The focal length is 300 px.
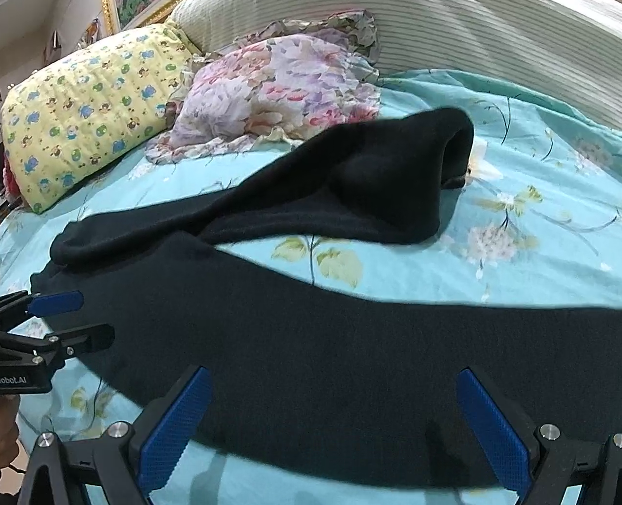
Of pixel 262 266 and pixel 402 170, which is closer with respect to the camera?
pixel 402 170

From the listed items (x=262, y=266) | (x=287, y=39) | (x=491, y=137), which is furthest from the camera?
(x=287, y=39)

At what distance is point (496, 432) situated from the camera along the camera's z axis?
0.066 m

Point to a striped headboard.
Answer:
(483, 24)

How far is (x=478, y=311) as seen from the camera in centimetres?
17.0

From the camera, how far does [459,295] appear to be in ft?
0.620

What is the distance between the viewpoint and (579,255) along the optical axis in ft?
0.573

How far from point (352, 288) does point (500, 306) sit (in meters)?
0.109

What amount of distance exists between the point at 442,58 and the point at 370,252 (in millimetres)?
380

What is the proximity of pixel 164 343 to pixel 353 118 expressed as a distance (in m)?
0.395

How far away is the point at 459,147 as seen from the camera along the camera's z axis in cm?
22.5

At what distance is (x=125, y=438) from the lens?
0.195 ft

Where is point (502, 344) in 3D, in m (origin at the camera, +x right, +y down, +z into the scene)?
(0.114, 0.053, 0.146)

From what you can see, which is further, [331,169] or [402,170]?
[331,169]

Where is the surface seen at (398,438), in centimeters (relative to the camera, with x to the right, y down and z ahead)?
(4.3, 9.3, 12.4)

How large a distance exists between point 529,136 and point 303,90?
0.342 m

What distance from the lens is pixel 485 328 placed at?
0.519ft

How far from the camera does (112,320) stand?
232 millimetres
